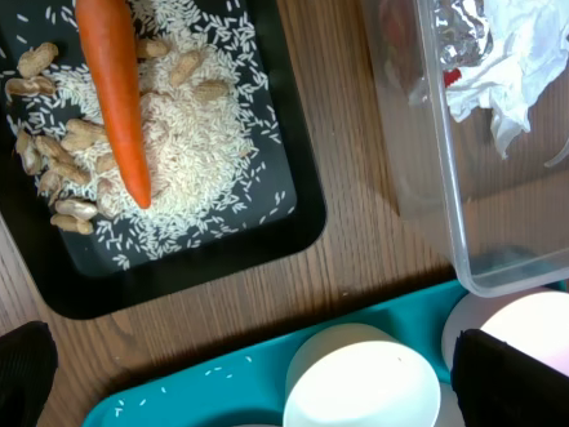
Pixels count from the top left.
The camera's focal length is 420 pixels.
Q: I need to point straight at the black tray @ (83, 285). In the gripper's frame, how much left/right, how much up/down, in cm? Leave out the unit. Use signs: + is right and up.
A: -12.0, -11.1
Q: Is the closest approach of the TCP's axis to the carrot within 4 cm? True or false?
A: false
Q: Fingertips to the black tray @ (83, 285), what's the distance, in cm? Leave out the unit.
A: 23.1
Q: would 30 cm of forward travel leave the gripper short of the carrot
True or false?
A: false
